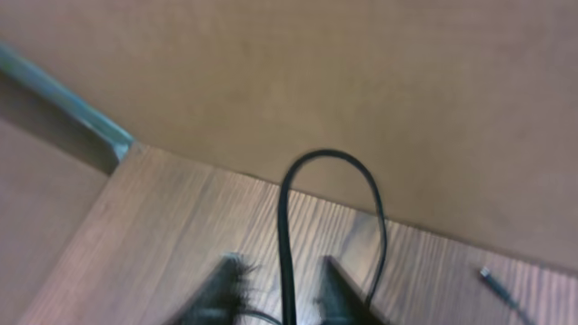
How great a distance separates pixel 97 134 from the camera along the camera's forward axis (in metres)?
0.444

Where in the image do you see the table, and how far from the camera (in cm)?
(161, 208), 41.5 cm

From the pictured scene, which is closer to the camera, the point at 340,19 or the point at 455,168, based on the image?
the point at 340,19

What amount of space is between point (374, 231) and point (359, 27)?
268 mm

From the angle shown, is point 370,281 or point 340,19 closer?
point 340,19

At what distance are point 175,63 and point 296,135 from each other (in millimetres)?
100

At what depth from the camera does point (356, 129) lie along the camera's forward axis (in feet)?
0.624

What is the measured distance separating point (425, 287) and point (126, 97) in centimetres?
36.6

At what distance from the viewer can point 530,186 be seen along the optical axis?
17.9 centimetres

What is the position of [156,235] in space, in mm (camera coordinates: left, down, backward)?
(180, 99, -397)

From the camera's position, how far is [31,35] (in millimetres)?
247

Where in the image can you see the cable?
[284, 217]

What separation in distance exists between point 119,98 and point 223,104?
15.6cm

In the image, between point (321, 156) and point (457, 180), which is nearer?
point (457, 180)

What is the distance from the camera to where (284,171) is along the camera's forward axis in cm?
32.4

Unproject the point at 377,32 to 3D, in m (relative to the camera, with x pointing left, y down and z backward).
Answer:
(-0.035, -0.052, -0.117)

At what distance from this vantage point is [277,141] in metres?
0.256

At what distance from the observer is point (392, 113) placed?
0.162 metres

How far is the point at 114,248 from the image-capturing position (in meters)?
0.403
